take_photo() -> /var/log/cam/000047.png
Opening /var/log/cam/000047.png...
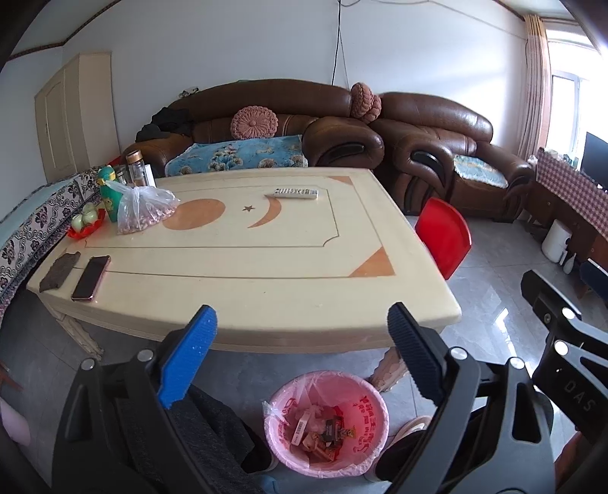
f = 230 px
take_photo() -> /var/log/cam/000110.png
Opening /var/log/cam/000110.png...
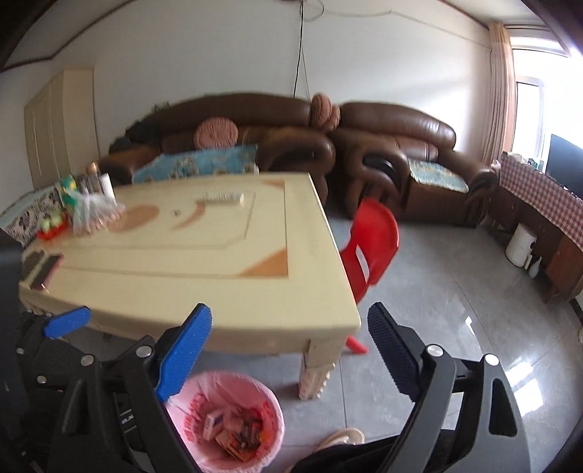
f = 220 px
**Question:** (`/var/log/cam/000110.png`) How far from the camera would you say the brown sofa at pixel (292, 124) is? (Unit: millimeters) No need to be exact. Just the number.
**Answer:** 1676

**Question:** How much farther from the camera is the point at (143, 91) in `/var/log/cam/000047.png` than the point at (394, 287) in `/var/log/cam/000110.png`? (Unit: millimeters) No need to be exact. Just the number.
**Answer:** 590

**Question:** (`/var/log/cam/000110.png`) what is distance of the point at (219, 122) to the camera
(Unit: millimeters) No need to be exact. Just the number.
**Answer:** 1558

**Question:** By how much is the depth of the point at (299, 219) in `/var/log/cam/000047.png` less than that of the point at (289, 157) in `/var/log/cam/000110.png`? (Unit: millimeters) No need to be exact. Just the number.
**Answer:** 654

